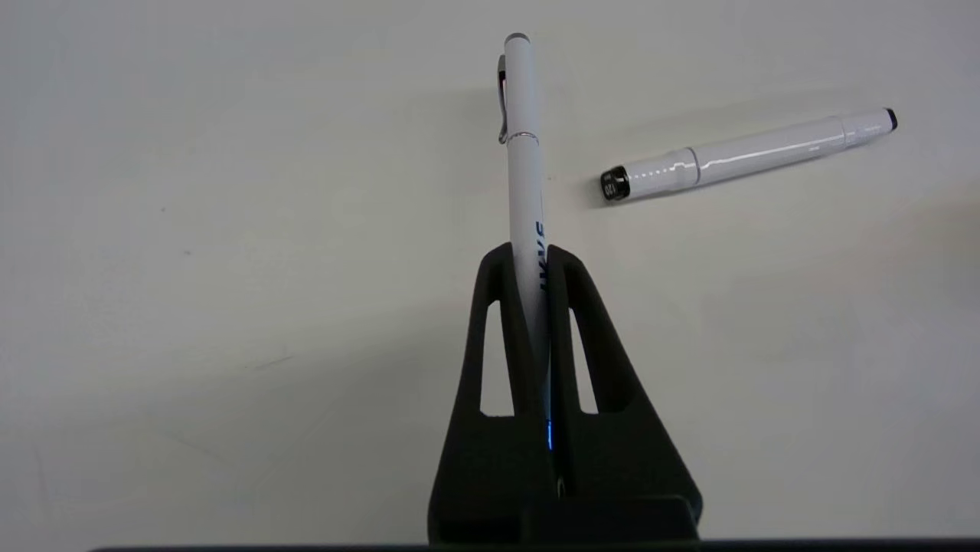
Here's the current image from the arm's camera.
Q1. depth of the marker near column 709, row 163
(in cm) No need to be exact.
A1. The marker near column 709, row 163 sits about 20 centimetres away.

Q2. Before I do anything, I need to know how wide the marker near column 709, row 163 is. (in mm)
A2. About 16 millimetres.

